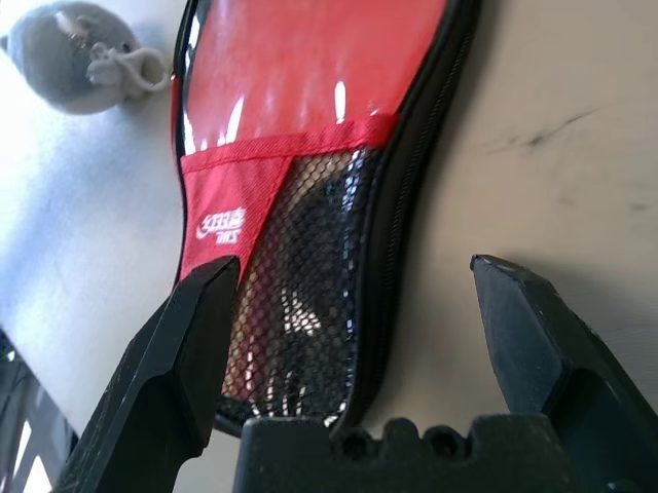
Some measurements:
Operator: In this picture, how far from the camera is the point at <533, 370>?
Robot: 8.6 cm
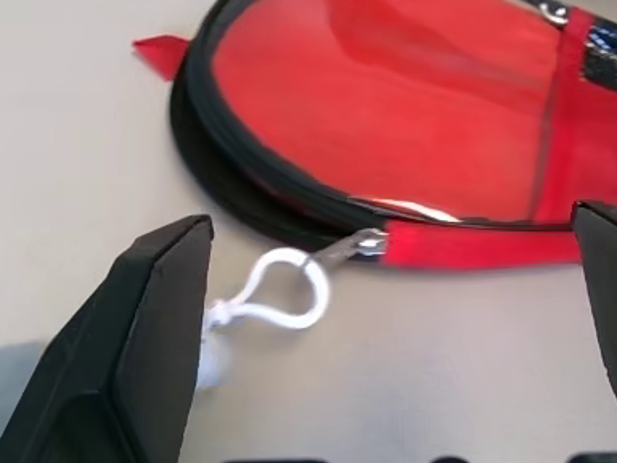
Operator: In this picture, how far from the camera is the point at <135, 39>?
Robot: 29.0 cm
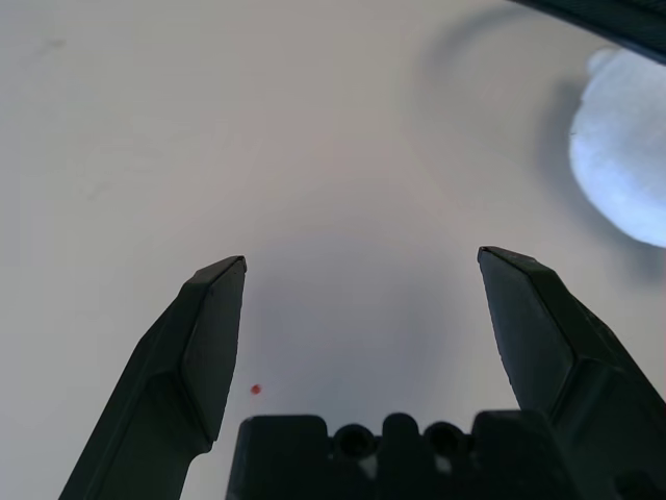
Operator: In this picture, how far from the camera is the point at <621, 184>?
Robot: 19.7 cm
